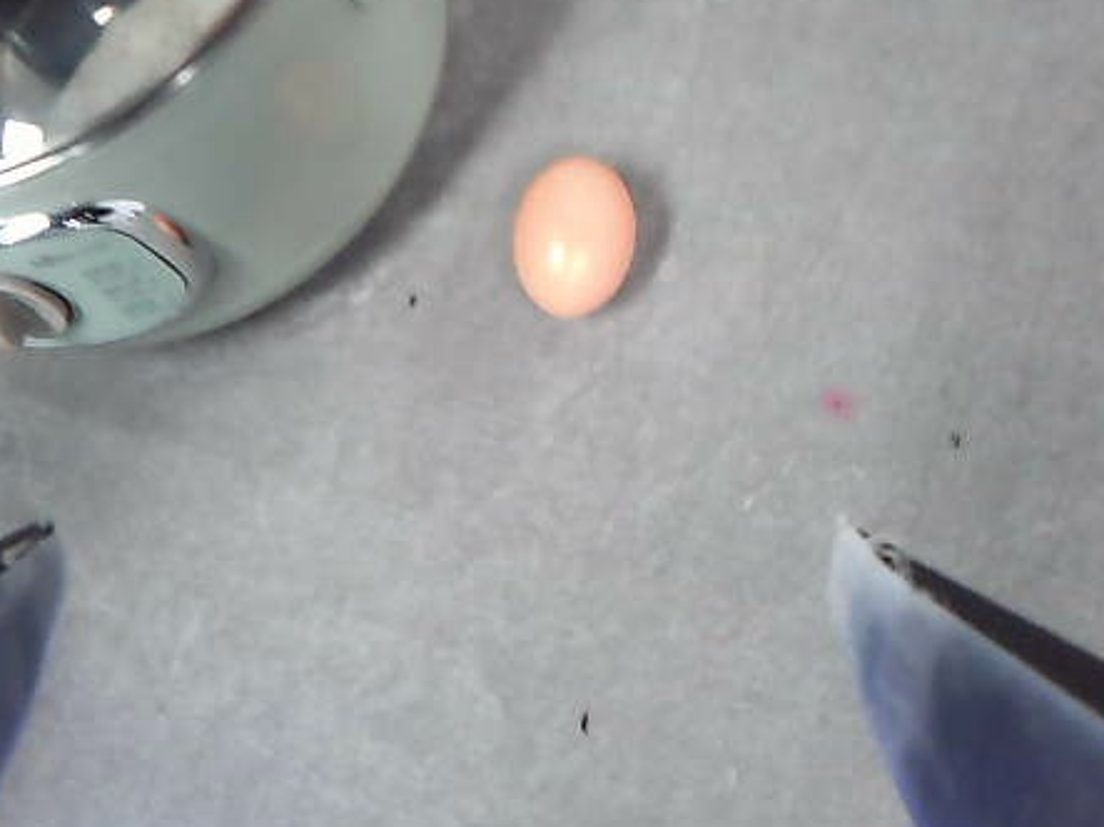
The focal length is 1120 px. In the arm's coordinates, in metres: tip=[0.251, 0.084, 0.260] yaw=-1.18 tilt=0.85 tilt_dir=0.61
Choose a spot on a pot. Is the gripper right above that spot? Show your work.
Pot: pixel (155, 140)
Going straight down, the gripper lands at: (651, 757)
Offset right in the picture ≈ -0.120 m
Offset up in the picture ≈ 0.155 m
Picture right, in the arm's axes = (cos(yaw), sin(yaw)) = (cos(-1.18), sin(-1.18)) = (0.381, -0.925)
Picture up, in the arm's axes = (-sin(yaw), cos(yaw)) = (0.925, 0.381)
Move = offset right × picture right + offset up × picture up = -0.120 × (0.381, -0.925) + 0.155 × (0.925, 0.381) = (0.098, 0.170) m
Target = tip + move = (0.251, 0.084) + (0.098, 0.170) = (0.349, 0.254) m
Distance to move = √(0.098² + 0.170²) = 0.196 m
Lined up (within 0.02 m)? 0.196 ≥ 0.02, so no
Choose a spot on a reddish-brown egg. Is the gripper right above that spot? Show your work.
Reddish-brown egg: pixel (571, 235)
Going straight down, the gripper lands at: (651, 757)
Offset right in the picture ≈ -0.013 m
Offset up in the picture ≈ 0.161 m
Picture right, in the arm's axes = (cos(yaw), sin(yaw)) = (cos(-1.18), sin(-1.18)) = (0.381, -0.925)
Picture up, in the arm's axes = (-sin(yaw), cos(yaw)) = (0.925, 0.381)
Move = offset right × picture right + offset up × picture up = -0.013 × (0.381, -0.925) + 0.161 × (0.925, 0.381) = (0.144, 0.073) m
Target = tip + move = (0.251, 0.084) + (0.144, 0.073) = (0.395, 0.157) m
Distance to move = √(0.144² + 0.073²) = 0.161 m
Lined up (within 0.02 m)? 0.161 ≥ 0.02, so no
